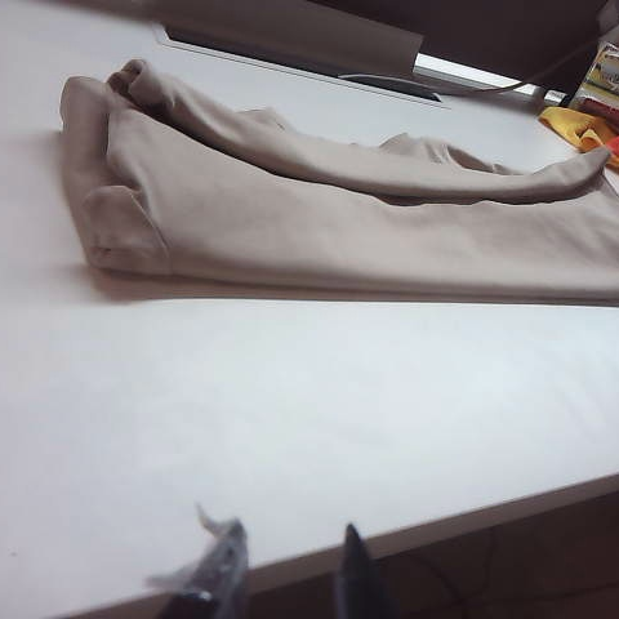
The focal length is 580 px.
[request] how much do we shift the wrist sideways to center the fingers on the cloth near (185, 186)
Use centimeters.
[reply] That's 8.5cm left.
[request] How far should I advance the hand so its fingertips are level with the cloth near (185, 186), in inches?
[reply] The cloth near (185, 186) is 10.1in ahead.
